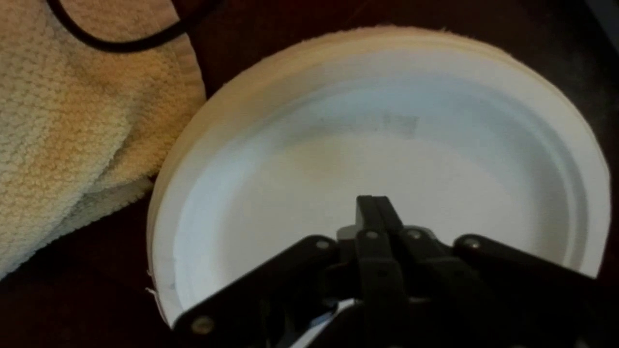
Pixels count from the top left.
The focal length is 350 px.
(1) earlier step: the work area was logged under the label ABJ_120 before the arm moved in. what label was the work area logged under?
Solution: ABJ_120
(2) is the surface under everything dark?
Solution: yes, it's dark
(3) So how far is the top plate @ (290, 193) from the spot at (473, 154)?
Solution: 99mm
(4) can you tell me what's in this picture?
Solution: a black robot gripper is over a stack of white oval plates on a dark surface, with a cream textured cloth and a black cable at the upper left.
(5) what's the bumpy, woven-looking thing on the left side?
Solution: it's a cream-coloured cloth, probably a towel.
